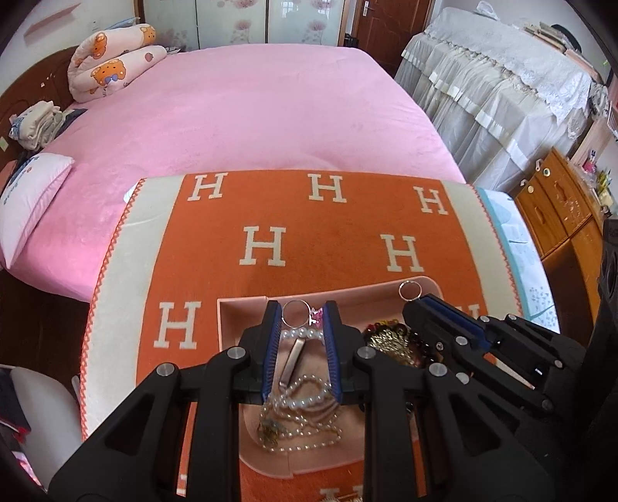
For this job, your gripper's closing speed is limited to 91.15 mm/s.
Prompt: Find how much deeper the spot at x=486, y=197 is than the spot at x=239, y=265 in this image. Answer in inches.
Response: 3.5 inches.

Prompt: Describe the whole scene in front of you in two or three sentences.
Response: In the foreground, your black gripper is above a pink tray holding strings of beads and other jewellery, on an orange and cream cloth with white H letters. Behind it is a bed with a pink cover, a pillow and a rolled-up quilt with orange cartoon animals. On the right are a wooden cabinet with drawers and something draped in white lacy fabric.

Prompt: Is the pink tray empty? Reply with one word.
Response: No

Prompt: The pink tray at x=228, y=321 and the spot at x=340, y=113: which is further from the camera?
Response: The spot at x=340, y=113.

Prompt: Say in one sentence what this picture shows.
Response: Black gripper fingers are over a pink tray of jewellery, which sits on an orange cloth patterned with the letter H in a bedroom.

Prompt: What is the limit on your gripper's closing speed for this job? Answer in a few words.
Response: 91.15 mm/s

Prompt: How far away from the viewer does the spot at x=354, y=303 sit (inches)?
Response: 7.7 inches.

